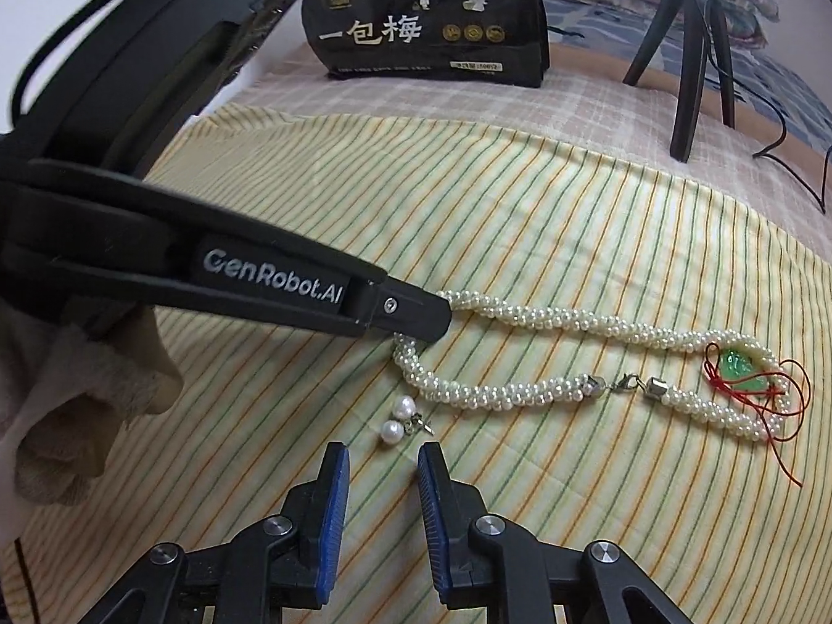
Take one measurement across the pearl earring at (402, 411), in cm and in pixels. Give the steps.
Actual size ≈ 1.3 cm
Endpoints: (399, 398), (407, 434)
Size in pixels = √((407 - 399)² + (434 - 398)²) = 37 px
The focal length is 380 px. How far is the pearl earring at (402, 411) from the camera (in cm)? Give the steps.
Depth = focal length · actual size / size in pixels = 380 · 1.3 / 37 = 13.4 cm
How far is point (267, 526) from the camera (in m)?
0.076
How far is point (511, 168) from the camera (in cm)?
18.9
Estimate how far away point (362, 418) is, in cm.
14.0
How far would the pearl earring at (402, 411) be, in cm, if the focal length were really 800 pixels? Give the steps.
Depth = focal length · actual size / size in pixels = 800 · 1.3 / 37 = 28.1 cm
